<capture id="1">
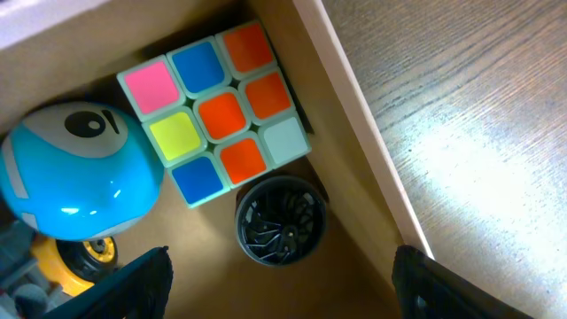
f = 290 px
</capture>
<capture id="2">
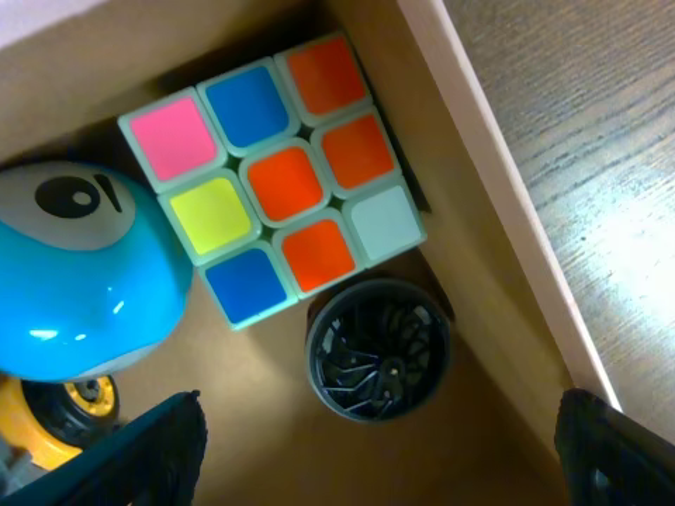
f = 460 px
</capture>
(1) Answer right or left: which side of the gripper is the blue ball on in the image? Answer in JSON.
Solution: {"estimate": "left"}
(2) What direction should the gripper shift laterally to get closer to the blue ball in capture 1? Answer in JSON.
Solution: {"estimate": "left"}
